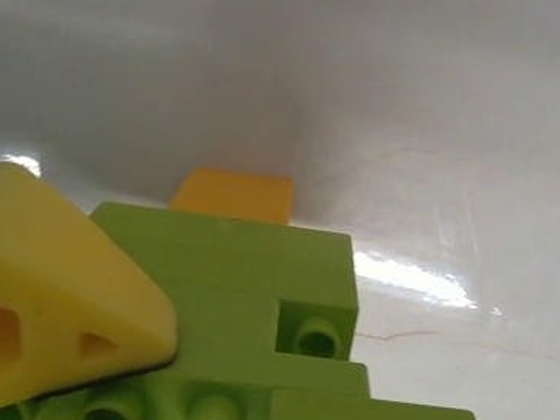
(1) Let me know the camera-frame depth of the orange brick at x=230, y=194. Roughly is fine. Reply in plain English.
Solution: It's roughly 174 mm from the lens.
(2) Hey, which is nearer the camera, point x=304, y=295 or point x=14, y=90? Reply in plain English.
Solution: Should be point x=304, y=295.
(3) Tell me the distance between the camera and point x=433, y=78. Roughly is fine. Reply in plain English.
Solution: It's roughly 177 mm from the lens.
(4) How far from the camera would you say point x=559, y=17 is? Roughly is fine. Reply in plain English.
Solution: Somewhere near 169 mm.
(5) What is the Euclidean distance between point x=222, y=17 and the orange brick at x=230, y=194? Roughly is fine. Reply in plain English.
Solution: 50 mm
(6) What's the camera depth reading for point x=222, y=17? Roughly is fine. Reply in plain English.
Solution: Depth: 175 mm.
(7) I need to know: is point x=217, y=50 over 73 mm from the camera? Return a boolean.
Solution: True
